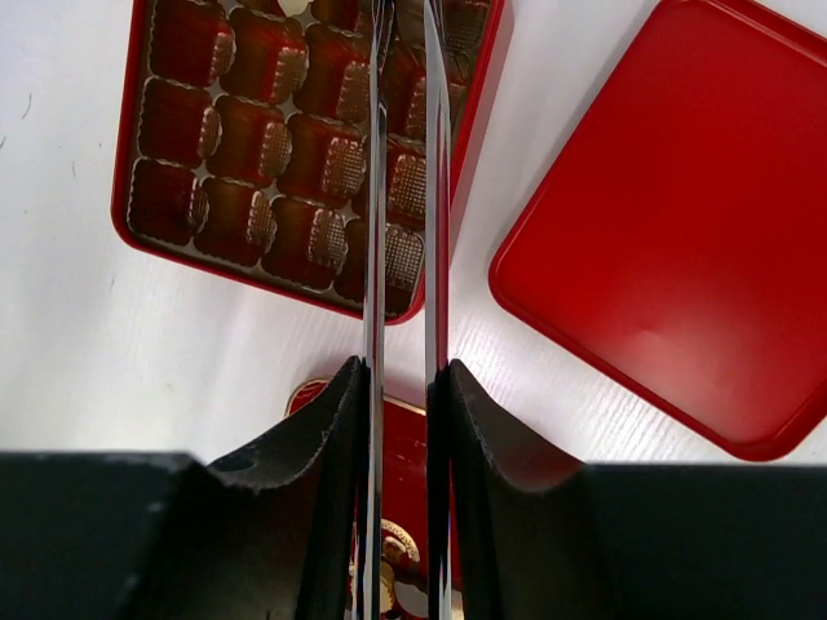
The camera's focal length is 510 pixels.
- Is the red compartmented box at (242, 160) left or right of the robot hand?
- Easy: left.
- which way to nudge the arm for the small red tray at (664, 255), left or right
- Right, no doubt.
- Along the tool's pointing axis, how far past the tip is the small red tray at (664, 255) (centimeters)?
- 11.2 centimeters or so.
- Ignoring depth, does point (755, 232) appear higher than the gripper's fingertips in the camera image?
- Yes.
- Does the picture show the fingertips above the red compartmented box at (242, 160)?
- No.
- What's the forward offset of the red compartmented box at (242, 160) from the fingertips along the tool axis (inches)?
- Approx. 6.4 inches.
